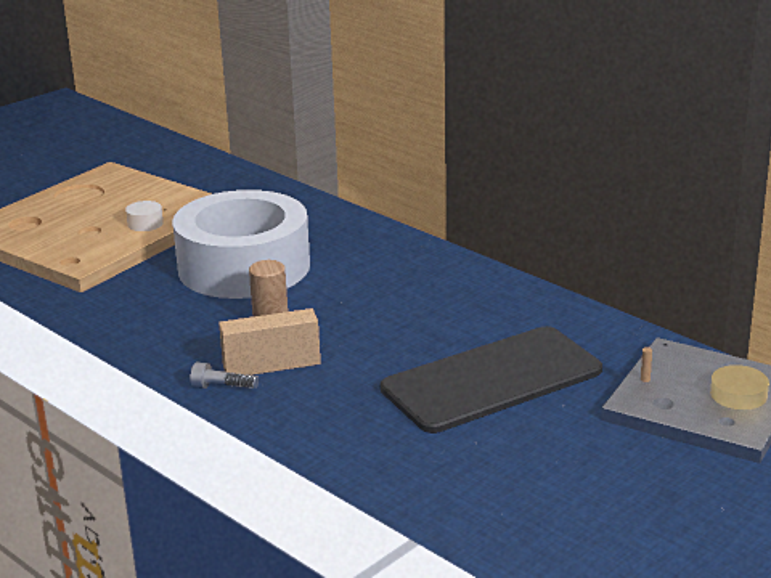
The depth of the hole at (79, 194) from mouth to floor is 0.4 cm.
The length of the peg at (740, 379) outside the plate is 1.2 cm.
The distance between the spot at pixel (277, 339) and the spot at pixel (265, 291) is 6.3 cm.
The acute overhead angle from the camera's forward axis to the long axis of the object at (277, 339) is 77°.
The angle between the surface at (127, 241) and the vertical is 90°.
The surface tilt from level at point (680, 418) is 1°.
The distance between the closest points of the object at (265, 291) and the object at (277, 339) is 4.2 cm.
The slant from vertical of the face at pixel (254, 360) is 0°.
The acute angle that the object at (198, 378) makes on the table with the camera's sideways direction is 16°.
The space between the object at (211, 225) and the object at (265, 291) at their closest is 3.3 cm.
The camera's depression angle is 28°.
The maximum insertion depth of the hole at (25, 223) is 0.7 cm.
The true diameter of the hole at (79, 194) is 4.6 cm.
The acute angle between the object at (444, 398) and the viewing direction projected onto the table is 62°.
